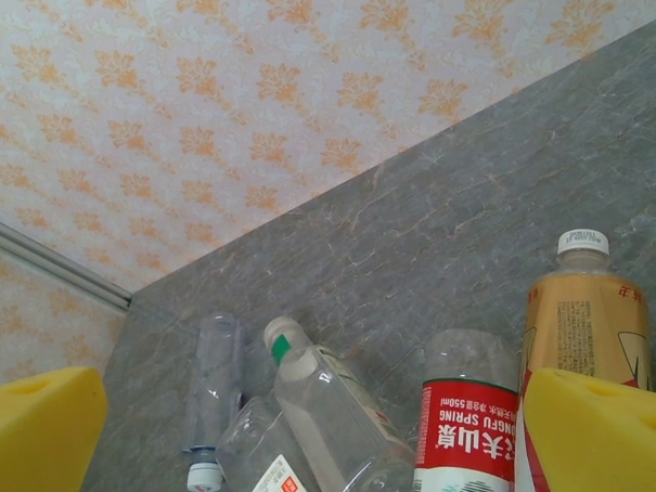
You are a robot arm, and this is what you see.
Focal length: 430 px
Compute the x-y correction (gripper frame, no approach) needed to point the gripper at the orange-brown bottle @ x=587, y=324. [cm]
15.3 centimeters to the right, 7.9 centimeters down
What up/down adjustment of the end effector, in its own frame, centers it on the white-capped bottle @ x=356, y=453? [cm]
18.7 centimeters down
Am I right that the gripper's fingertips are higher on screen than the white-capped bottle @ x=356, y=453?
Yes
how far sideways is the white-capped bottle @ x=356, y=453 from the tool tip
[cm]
2.8 centimeters to the right
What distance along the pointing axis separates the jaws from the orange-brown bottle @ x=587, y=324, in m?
Approximately 0.120 meters
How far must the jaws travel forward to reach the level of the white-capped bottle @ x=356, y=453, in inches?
Approximately 4.7 inches
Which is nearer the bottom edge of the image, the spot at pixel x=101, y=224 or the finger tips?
The finger tips
